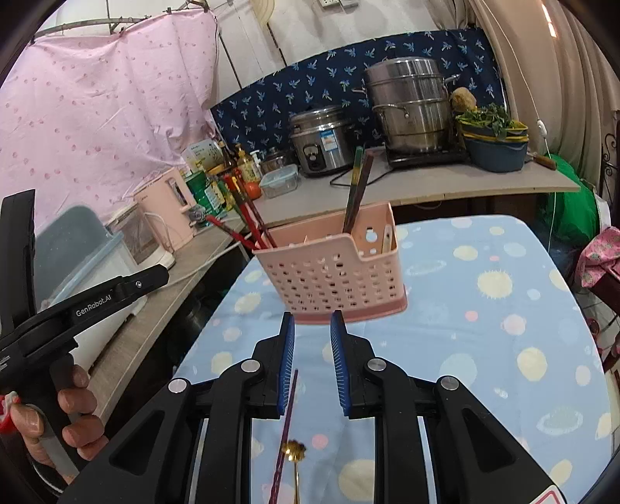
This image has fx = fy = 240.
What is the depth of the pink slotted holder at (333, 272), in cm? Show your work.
Real size ≈ 17.8 cm
Edge pixels: (268, 277), (397, 249)
Size in the image = √((397 - 268)² + (277 - 249)²) = 132 px
Distance = focal length × real size / size in the image = 240 × 17.8 / 132 = 32.4 cm
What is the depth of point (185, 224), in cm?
72.3
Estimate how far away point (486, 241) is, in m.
0.369
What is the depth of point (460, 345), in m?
0.245
